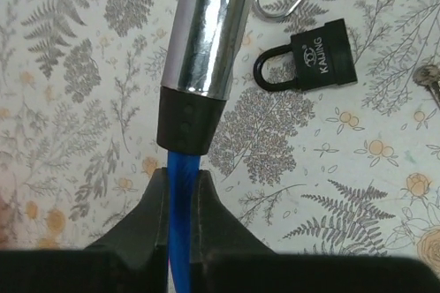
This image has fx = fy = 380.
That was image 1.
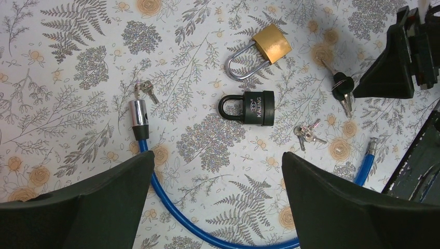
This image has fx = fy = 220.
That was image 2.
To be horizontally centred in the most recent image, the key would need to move right.
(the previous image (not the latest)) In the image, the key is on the right.
